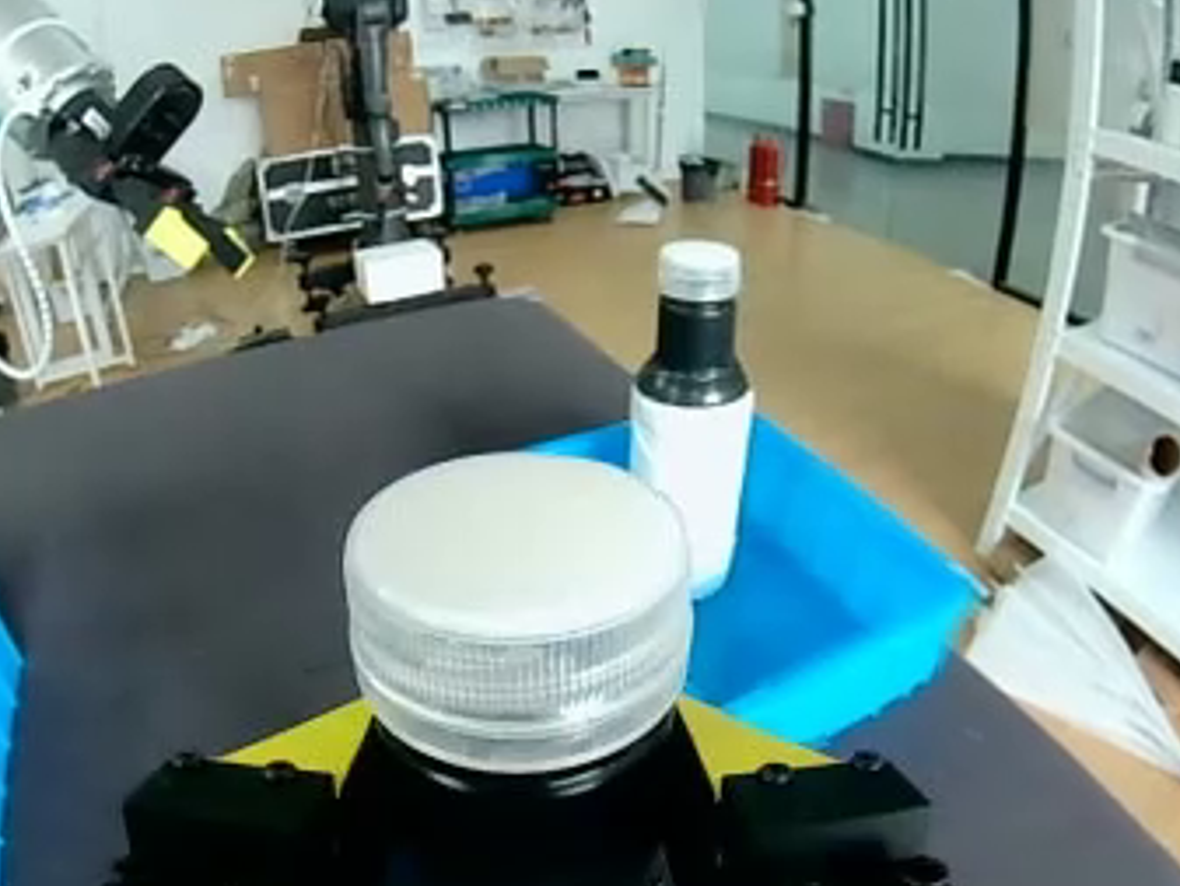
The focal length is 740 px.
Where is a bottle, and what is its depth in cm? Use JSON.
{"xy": [691, 390], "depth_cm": 36.1}
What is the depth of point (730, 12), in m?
4.42
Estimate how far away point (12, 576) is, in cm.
43.8
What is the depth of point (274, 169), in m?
3.46
